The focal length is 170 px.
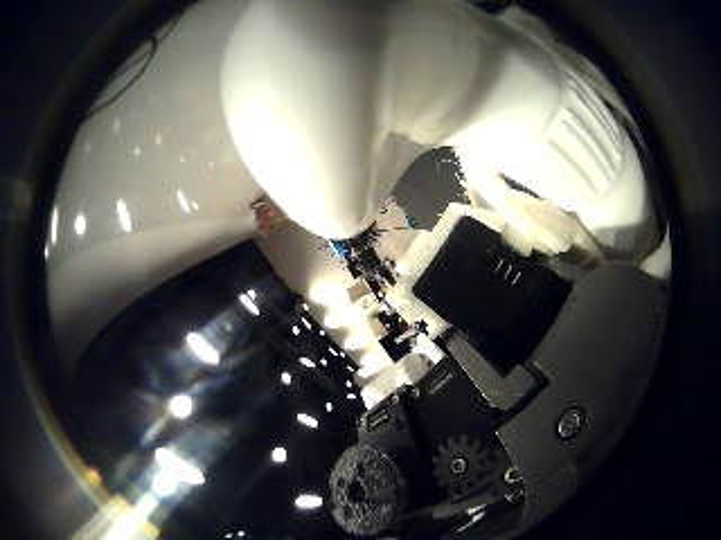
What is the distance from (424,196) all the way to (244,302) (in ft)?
14.096

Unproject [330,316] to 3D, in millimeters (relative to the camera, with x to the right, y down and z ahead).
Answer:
(-1110, 1934, 6277)

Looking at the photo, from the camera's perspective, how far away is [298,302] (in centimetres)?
594.8

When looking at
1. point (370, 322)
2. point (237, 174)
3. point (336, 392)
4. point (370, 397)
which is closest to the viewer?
point (370, 397)

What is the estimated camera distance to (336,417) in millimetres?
3737

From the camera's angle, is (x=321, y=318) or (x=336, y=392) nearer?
(x=336, y=392)

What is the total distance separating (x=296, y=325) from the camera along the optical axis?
506.1 cm

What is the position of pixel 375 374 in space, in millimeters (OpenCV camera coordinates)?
(633, 4403, 6115)

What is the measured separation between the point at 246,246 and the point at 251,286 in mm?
1644

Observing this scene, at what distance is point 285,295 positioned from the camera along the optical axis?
17.803 feet

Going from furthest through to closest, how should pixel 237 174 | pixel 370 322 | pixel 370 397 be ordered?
pixel 370 322 → pixel 237 174 → pixel 370 397

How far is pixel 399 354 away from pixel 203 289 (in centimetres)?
403.2

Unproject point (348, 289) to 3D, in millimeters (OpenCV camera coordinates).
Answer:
(-400, 850, 6022)

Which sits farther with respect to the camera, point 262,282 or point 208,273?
point 262,282

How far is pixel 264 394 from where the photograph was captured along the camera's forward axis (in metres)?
2.616

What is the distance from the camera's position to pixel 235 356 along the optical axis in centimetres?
264.5

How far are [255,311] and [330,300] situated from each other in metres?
2.894

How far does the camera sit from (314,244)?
558.1 cm

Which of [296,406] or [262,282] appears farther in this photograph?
[262,282]

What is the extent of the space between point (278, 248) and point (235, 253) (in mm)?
1476

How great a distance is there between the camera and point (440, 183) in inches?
15.45

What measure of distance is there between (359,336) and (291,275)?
11.359 feet

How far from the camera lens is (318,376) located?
4.405 metres
